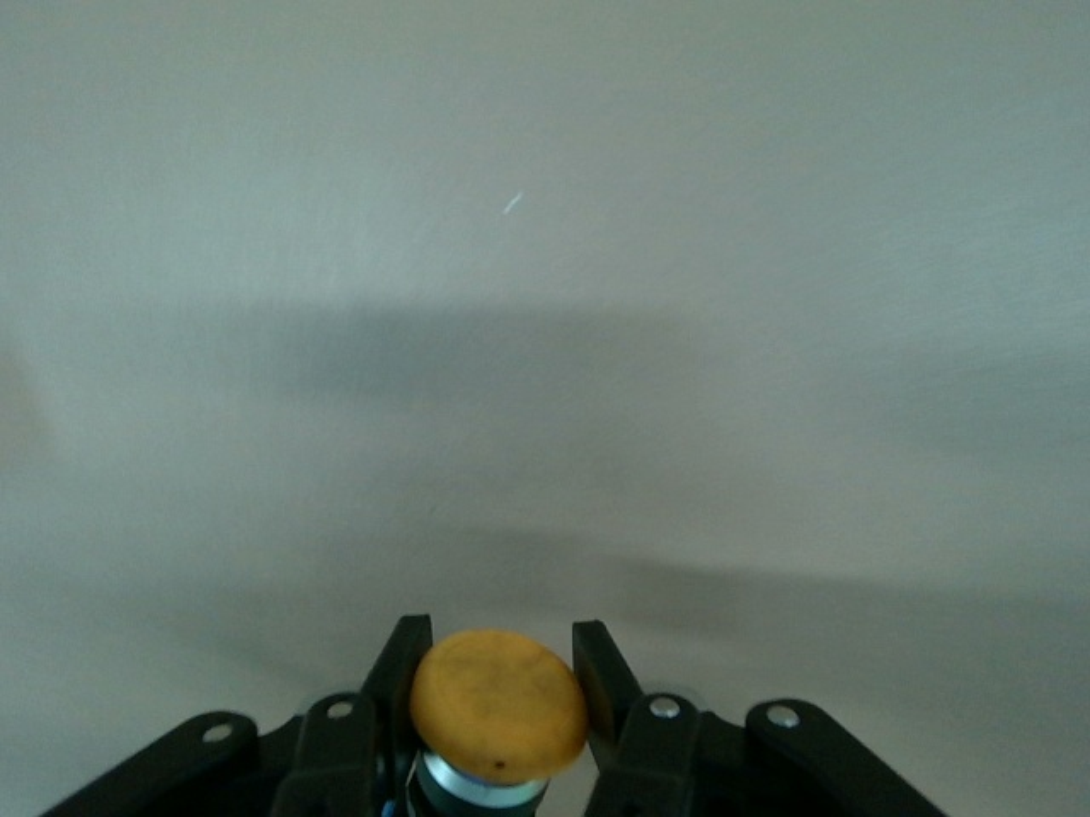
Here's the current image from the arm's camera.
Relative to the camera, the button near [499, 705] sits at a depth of 13cm.
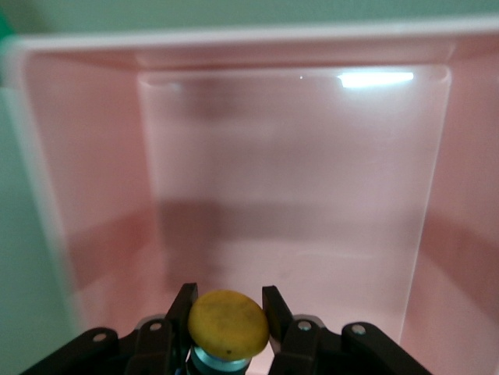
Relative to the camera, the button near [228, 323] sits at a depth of 13cm.
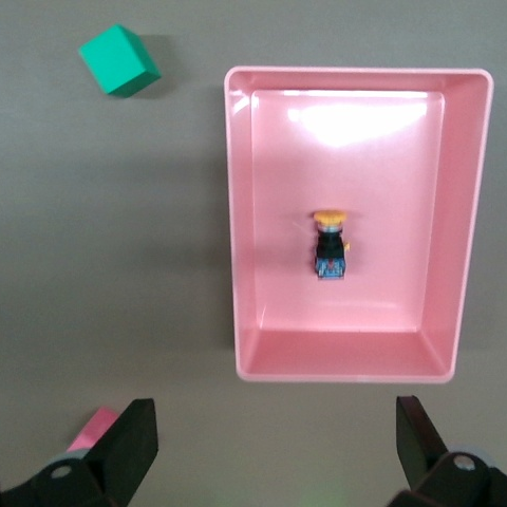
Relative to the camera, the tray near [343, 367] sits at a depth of 48cm.
